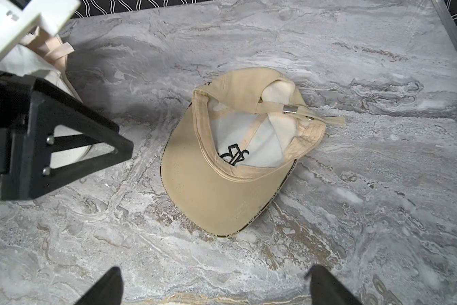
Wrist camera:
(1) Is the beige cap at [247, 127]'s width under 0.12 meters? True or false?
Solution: false
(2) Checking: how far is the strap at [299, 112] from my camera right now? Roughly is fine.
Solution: 0.35 meters
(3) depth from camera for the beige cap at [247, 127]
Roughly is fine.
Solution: 0.39 meters
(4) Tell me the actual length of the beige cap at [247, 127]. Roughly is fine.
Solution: 0.26 meters
